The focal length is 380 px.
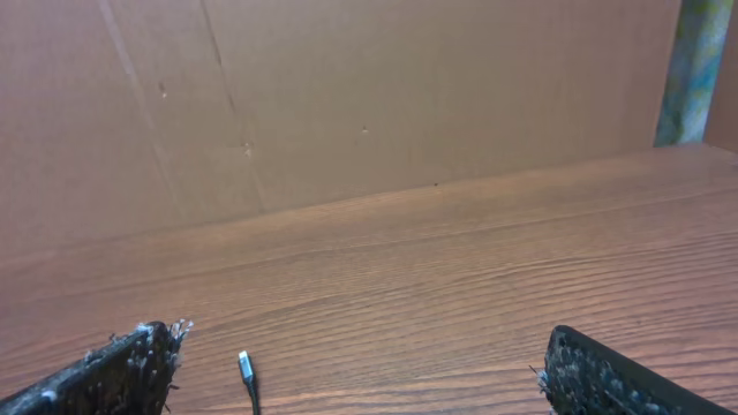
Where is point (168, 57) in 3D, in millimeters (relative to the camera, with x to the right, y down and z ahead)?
(-290, -219, 548)

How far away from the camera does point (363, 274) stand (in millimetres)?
439

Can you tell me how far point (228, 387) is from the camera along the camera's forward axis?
1.053ft

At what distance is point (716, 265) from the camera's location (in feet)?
1.162

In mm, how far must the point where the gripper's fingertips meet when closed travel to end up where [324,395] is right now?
238

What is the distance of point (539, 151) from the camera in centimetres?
62.2

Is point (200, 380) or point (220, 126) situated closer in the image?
point (200, 380)

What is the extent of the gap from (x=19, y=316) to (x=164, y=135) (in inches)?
12.12

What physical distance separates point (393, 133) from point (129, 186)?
451 millimetres

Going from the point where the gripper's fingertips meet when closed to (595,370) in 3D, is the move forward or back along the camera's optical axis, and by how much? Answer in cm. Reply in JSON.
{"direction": "back", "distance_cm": 1.8}

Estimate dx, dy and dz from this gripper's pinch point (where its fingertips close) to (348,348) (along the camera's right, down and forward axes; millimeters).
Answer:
(-15, 95, 244)

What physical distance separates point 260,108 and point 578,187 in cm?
49.1

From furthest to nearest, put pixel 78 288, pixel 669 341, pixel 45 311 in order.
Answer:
pixel 78 288
pixel 45 311
pixel 669 341

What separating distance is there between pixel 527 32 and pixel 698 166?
315 millimetres

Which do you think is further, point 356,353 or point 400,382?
point 356,353

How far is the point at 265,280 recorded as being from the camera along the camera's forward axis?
46.0 cm

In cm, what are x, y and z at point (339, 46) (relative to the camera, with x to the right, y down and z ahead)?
(-3.8, -23.3, 54.8)

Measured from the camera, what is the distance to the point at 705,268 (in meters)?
0.353

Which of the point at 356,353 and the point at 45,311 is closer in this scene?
the point at 356,353

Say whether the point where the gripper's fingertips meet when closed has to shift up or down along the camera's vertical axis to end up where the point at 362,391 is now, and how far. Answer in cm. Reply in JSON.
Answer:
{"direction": "down", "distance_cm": 11.3}

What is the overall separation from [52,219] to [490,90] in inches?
30.33

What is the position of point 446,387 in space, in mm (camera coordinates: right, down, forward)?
(63, 141, 287)

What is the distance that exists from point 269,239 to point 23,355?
0.299m

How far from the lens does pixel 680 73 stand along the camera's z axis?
0.576 m

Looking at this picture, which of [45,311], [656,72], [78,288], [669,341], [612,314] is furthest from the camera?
[656,72]

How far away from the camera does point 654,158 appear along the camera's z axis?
0.586 m

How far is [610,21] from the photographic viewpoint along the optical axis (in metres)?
0.542
